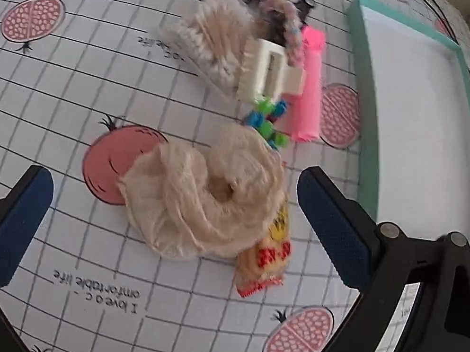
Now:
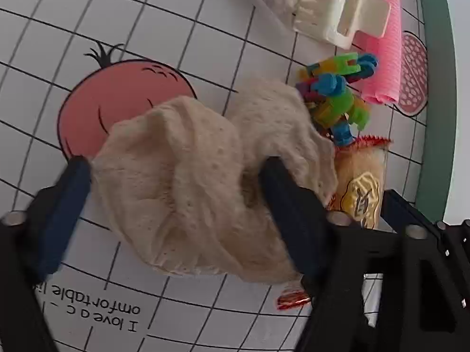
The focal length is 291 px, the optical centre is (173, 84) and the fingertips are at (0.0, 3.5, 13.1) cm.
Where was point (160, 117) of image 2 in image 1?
[158, 150]
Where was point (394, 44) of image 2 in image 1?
[312, 98]
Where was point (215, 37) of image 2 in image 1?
[182, 108]
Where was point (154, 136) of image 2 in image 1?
[156, 161]
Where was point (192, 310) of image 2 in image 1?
[177, 294]
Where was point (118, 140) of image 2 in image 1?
[139, 164]
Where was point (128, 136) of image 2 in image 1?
[144, 161]
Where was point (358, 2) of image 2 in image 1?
[280, 73]
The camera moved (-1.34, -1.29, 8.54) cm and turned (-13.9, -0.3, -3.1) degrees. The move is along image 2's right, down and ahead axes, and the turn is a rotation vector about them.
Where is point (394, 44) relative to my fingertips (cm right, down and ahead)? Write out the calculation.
In image 1: (312, 98)
Lens distortion: too large to triangulate
Depth by eye ≈ 13.7 cm
Right of the camera ≈ 13.3 cm
Down from the camera ≈ -2.4 cm
Offset = (right, down, depth) − fingertips = (13.3, -2.4, 13.7) − (0.0, 3.5, 13.1) = (13.3, -5.9, 0.6) cm
Between the fingers? no
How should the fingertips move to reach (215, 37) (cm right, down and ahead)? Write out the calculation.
In image 1: (182, 108)
Lens distortion: small
With the camera's turn undone = (182, 108) rotated by (13.9, 0.3, 3.1) degrees = (184, 37)
Disparity in x = 184 − 215 = -31 px
Pixels from centre = 184 − 173 = 11 px
Depth = (focal length × move right − pixels from centre × move ahead) ÷ disparity = (291 × (-1.34) − 11 × 8.54) ÷ (-31) = (-389.94 − 93.94) ÷ (-31) = -483.88 ÷ (-31) = 15.6 cm
Right of the camera = (x − centre x) × depth ÷ focal length = (215 − 173) × 15.6 ÷ 291 = 2.3 cm
Down from the camera = (y − centre y) × depth ÷ focal length = (37 − 84) × 15.6 ÷ 291 = -2.5 cm
Offset = (right, down, depth) − fingertips = (2.3, -2.5, 15.6) − (0.0, 3.5, 13.1) = (2.3, -6.0, 2.5) cm
Between the fingers? no
